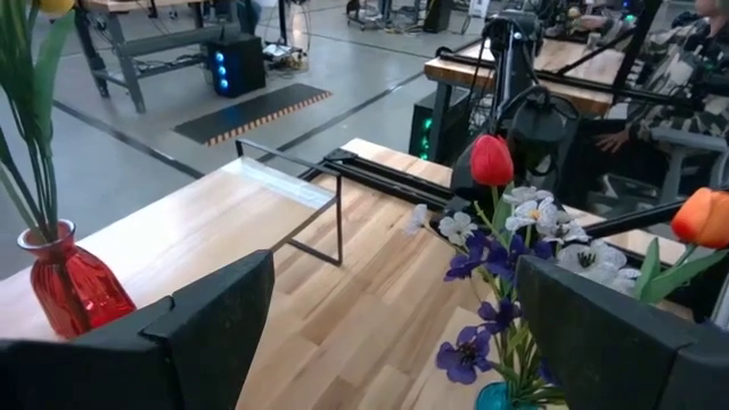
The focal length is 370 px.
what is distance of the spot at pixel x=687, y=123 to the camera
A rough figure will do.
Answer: 1.7 metres
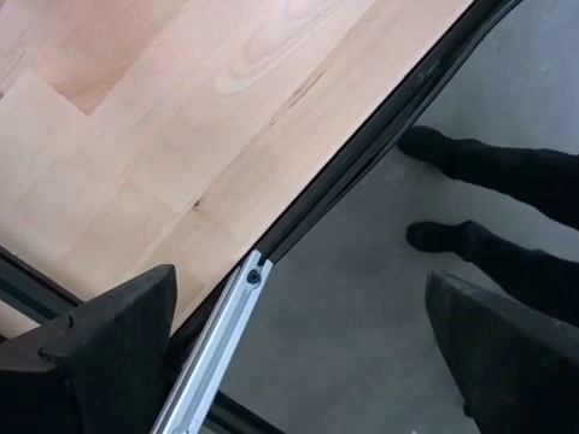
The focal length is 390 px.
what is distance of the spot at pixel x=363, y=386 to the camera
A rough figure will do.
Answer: 1.4 metres
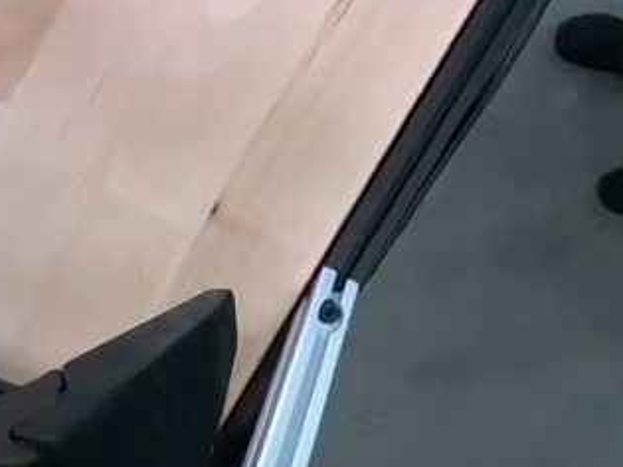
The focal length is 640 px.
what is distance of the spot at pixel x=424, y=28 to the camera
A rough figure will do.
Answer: 0.3 metres
